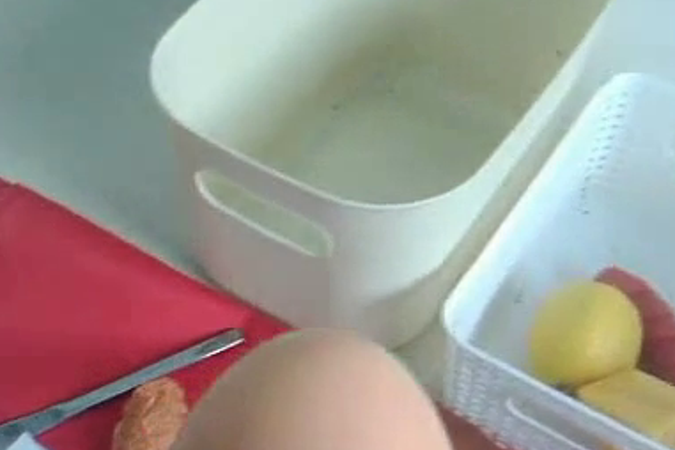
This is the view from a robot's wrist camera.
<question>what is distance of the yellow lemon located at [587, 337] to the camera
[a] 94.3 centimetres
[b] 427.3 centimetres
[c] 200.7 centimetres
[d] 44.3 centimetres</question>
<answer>[d] 44.3 centimetres</answer>
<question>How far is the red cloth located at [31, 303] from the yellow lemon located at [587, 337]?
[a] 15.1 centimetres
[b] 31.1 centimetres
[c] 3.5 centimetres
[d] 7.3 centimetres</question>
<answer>[b] 31.1 centimetres</answer>
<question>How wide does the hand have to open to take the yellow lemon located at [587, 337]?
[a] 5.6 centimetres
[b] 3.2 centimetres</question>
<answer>[a] 5.6 centimetres</answer>
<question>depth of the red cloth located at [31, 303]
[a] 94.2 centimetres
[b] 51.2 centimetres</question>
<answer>[b] 51.2 centimetres</answer>
